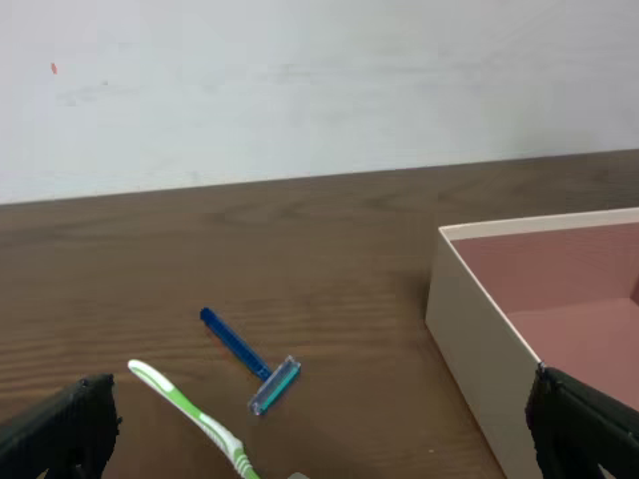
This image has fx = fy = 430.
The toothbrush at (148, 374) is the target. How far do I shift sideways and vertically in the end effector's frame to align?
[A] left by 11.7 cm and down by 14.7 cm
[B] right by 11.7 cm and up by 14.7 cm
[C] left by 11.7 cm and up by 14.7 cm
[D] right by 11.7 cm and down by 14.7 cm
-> A
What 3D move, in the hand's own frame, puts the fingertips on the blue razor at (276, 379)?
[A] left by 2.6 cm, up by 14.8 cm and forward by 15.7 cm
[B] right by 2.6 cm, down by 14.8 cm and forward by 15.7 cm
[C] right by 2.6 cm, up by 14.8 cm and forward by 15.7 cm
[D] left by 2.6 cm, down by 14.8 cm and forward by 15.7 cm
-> D
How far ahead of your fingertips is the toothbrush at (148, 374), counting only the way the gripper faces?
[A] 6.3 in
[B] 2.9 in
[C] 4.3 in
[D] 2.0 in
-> A
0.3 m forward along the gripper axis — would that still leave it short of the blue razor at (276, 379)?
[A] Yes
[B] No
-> B
